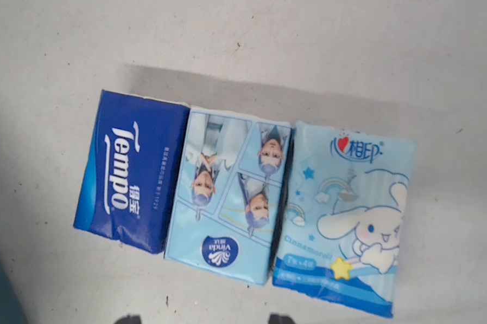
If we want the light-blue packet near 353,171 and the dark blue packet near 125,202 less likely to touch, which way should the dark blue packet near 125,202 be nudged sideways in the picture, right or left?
left
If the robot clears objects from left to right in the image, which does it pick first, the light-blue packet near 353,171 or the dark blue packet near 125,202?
the dark blue packet
